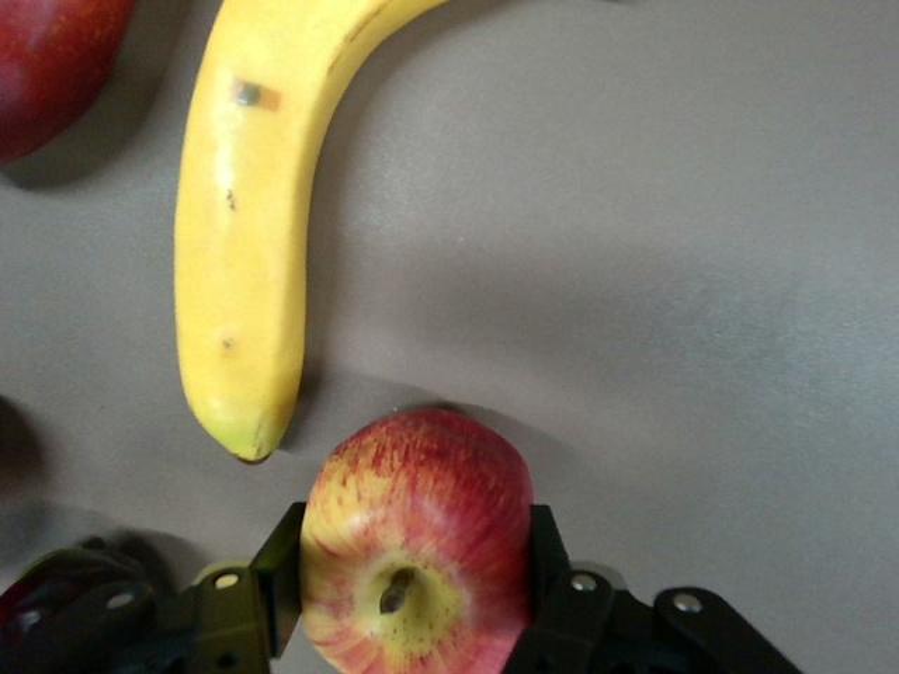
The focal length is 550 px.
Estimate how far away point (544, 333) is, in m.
0.18
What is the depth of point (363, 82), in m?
0.17
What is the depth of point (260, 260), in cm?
14.6
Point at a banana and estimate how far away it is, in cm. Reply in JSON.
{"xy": [283, 59], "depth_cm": 13.5}
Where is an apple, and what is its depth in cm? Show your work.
Location: (416, 530)
Opposite edges: (301, 541), (527, 541)
Apparent span = 527 - 301 = 226 px
Real span: about 5.6 cm
Distance = focal length * real span / apparent span = 550 * 5.6 / 226 = 13.6 cm
